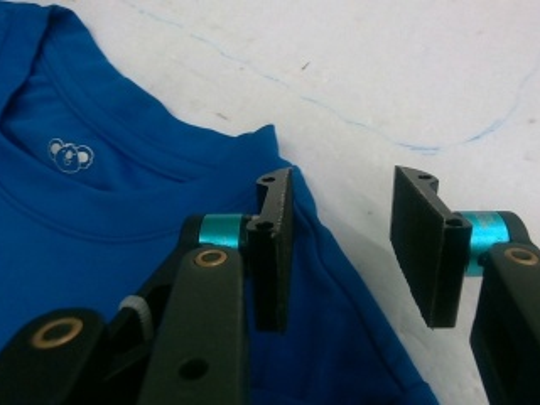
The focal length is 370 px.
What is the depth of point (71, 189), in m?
0.122
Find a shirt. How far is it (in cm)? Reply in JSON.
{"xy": [76, 210], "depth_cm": 11.9}
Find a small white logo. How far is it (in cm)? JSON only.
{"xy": [71, 156], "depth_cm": 12.9}
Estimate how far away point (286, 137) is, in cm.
13.2
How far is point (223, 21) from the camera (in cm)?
16.2
